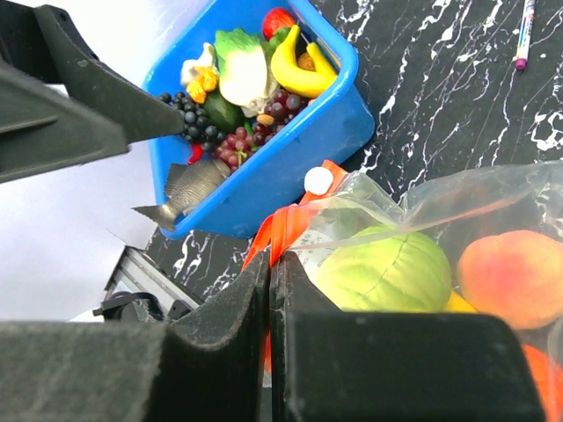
Which is farther away in this picture, point <155, 90> or point <241, 339>?

Point <155, 90>, by depth.

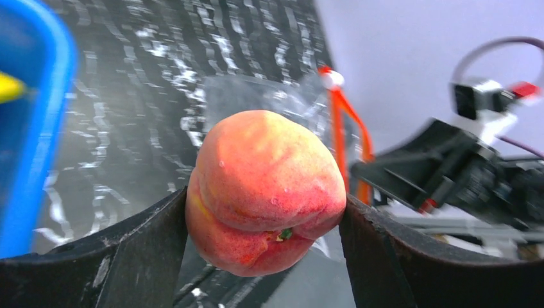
Which is farther away in this picture, point <455, 169> or point <337, 212>?

Point <455, 169>, by depth.

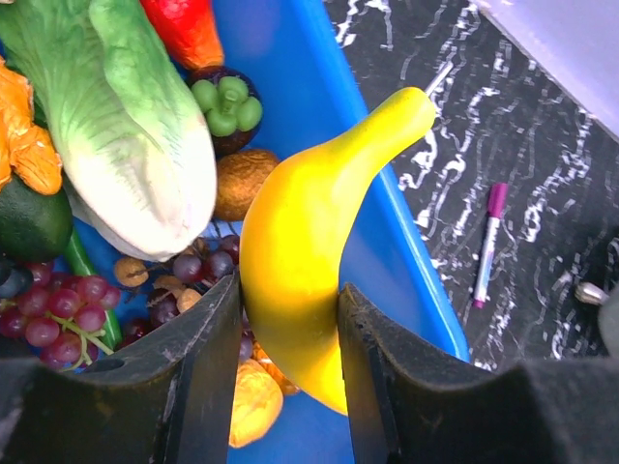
Which is farther away in this picture, point <382, 206> or point <554, 349>?

Point <554, 349>, by depth.

